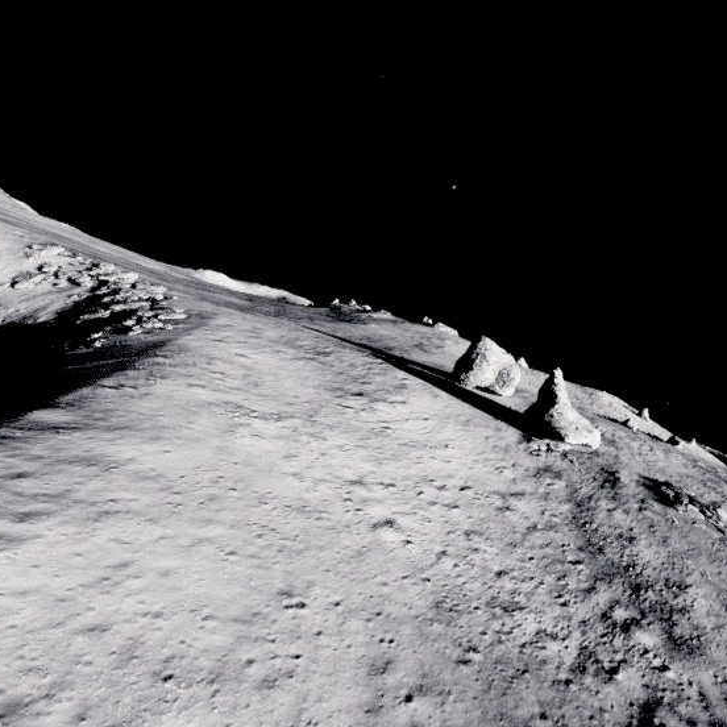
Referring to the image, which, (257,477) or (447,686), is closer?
(447,686)

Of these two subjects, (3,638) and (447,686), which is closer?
(3,638)

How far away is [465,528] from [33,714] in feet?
61.3

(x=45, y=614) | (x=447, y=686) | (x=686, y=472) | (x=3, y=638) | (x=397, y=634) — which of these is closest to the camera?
(x=3, y=638)

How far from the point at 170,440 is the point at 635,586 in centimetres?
2423

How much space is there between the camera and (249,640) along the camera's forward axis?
36.1 feet

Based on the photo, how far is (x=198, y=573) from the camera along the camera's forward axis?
12.4 metres

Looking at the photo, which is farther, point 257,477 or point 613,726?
point 257,477

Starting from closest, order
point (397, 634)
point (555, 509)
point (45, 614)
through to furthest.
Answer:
point (45, 614) < point (397, 634) < point (555, 509)

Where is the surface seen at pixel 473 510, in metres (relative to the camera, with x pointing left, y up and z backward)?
(-6.38, -8.60, -24.12)

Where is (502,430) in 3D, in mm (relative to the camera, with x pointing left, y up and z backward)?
(-12553, -6144, -37876)

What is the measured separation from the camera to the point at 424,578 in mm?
17069

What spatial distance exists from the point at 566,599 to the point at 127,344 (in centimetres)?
3073

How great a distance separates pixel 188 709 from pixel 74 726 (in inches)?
83.4

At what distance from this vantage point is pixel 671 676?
16162 millimetres

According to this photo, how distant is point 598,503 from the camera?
96.1 ft

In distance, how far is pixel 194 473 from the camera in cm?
1695

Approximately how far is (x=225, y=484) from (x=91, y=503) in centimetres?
513

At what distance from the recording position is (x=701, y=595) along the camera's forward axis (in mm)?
21963

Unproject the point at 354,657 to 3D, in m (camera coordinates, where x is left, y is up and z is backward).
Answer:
(0.25, -8.69, -12.04)

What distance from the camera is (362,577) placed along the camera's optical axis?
15708 millimetres

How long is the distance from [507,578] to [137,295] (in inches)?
1589

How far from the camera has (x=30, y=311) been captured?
41.4m
